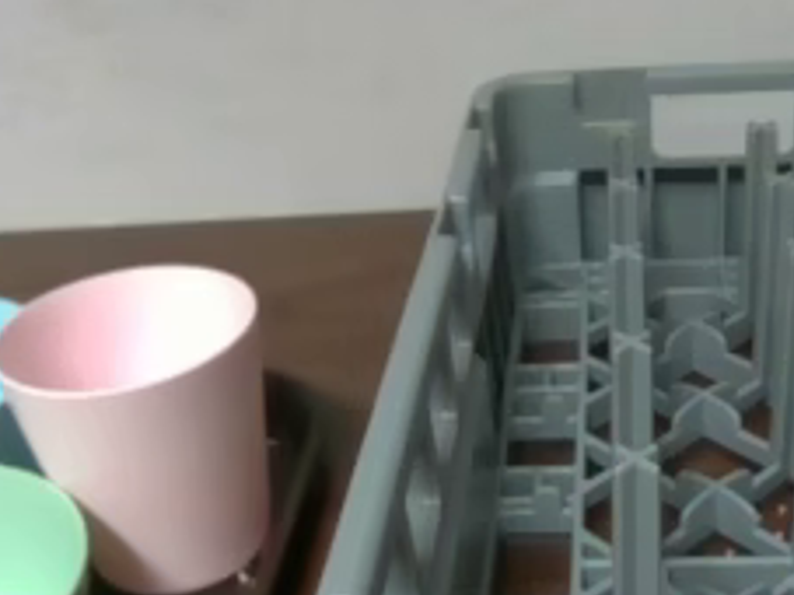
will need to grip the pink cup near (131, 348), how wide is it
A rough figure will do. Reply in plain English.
Looks like 6 centimetres.

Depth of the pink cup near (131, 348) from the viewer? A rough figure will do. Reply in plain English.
Roughly 36 centimetres from the viewpoint.

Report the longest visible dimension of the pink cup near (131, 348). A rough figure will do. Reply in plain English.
Maybe 10 centimetres.

